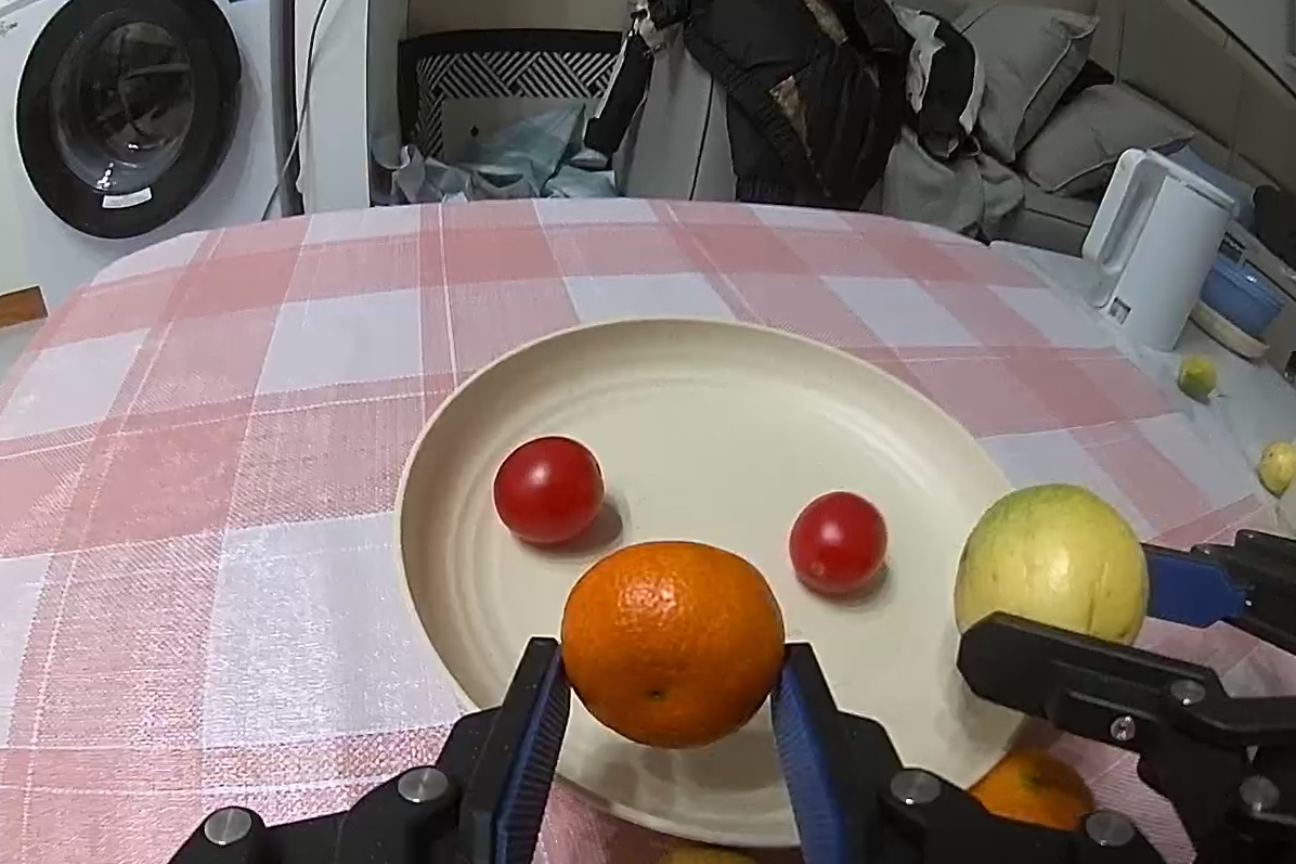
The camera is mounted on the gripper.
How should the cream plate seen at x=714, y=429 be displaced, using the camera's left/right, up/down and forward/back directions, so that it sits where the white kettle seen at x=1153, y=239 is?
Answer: Right 0.54 m, up 0.26 m, forward 0.34 m.
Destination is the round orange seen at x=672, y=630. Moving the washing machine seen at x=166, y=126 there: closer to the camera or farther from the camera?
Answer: Closer.
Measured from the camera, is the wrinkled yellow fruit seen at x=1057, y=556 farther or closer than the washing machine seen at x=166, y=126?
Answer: Closer.
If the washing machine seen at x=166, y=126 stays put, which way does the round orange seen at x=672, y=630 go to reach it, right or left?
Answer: Left.
